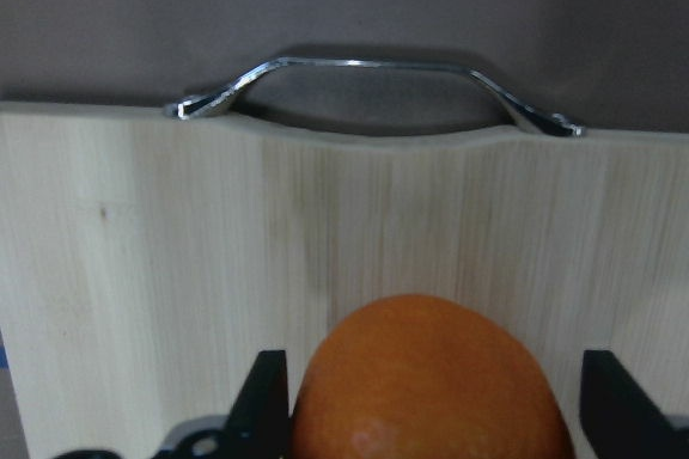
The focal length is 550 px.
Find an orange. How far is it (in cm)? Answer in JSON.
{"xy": [419, 383], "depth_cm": 12.0}
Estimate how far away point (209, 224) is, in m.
0.168
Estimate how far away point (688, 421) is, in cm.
16.7
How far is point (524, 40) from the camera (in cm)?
14.8
